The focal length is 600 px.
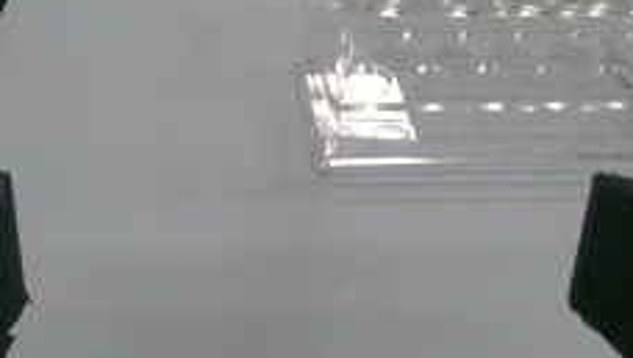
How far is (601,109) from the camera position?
26.2 centimetres

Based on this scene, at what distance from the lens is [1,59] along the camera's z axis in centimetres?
26.9

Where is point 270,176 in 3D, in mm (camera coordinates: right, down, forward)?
(-18, -1, 230)

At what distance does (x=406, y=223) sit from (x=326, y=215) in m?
0.029

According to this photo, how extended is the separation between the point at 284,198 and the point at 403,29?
0.235ft

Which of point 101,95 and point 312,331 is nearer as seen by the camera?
point 312,331

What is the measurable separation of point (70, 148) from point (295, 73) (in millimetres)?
109

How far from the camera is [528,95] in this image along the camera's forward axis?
23.2cm

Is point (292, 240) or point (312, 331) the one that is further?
point (292, 240)

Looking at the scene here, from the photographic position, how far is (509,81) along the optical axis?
226mm

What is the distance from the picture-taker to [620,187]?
92 millimetres

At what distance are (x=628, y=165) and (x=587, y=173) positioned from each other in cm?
1.9

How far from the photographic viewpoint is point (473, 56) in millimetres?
215

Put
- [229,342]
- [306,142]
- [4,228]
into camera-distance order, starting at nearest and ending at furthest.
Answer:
[4,228] → [229,342] → [306,142]

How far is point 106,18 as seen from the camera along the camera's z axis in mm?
304

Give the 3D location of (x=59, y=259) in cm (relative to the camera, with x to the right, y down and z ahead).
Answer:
(-8.5, 2.7, 18.9)

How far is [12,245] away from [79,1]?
0.271 metres

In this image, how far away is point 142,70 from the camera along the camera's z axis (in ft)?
0.894

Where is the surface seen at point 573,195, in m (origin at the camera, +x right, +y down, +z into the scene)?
(0.095, 0.006, 0.241)

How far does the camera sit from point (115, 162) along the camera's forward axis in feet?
0.742

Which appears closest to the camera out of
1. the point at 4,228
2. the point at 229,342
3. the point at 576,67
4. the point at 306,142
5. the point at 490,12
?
the point at 4,228

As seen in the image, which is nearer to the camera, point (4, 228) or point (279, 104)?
point (4, 228)

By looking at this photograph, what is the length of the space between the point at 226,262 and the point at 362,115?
7.6 cm
